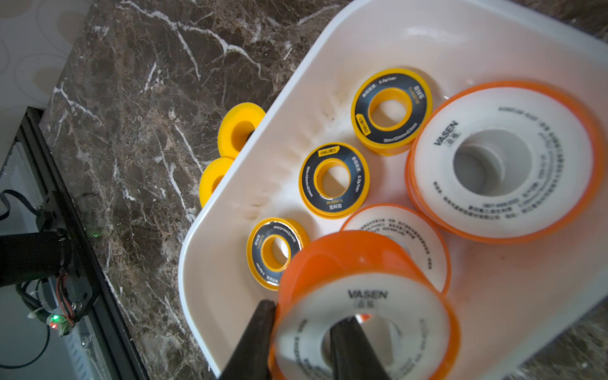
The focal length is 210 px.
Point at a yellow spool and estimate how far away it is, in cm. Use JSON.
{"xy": [241, 120], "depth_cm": 19.6}
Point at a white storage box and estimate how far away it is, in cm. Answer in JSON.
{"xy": [522, 289], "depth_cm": 9.7}
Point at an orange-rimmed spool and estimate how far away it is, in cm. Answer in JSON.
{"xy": [526, 112], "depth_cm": 9.8}
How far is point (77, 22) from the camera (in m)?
0.387
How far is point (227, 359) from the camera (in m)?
0.146
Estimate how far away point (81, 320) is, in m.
0.308
